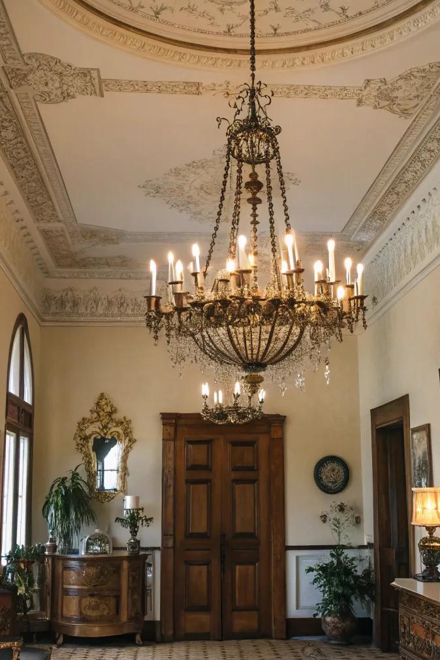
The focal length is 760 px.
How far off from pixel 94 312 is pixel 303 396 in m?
2.91

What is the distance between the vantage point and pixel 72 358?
9.79 metres

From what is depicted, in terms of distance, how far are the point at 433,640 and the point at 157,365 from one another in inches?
226

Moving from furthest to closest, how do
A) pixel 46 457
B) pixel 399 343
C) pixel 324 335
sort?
pixel 46 457, pixel 399 343, pixel 324 335

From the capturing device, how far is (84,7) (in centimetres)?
466

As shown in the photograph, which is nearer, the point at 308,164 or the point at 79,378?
the point at 308,164

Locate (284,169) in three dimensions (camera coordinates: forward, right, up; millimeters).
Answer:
(6737, 562, 1394)

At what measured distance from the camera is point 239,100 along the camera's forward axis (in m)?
5.65

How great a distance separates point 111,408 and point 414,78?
19.0ft

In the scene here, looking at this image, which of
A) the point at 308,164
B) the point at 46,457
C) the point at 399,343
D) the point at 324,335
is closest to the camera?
the point at 324,335

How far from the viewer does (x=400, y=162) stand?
258 inches

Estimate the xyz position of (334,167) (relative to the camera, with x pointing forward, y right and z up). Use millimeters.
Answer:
(6726, 1000, 1411)

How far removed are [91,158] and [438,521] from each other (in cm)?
411

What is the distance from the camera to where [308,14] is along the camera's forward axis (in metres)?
4.75

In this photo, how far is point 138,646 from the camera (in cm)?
867

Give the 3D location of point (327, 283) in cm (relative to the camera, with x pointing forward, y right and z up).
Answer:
(441, 62, 26)

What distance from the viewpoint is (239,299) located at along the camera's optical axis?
4186mm

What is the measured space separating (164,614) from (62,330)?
3.78m

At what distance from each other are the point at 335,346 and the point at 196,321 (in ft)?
19.2

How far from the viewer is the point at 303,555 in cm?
938

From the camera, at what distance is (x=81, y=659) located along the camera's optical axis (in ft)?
25.9

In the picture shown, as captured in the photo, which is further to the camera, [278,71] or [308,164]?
[308,164]

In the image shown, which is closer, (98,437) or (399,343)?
(399,343)
